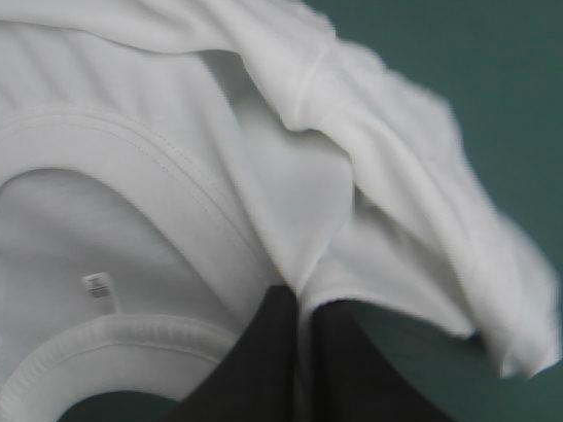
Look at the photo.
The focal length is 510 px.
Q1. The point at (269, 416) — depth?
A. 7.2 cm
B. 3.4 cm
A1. A

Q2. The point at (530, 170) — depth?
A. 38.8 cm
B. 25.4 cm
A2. B

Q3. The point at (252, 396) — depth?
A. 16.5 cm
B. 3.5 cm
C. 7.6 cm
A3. C

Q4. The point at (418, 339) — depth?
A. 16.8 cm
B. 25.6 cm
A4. B

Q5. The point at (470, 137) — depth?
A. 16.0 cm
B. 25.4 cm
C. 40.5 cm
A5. B

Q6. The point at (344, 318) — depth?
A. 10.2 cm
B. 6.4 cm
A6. A

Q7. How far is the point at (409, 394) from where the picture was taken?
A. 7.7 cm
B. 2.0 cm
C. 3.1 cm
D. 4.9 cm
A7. A

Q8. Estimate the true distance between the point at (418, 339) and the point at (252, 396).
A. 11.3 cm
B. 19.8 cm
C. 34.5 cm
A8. B

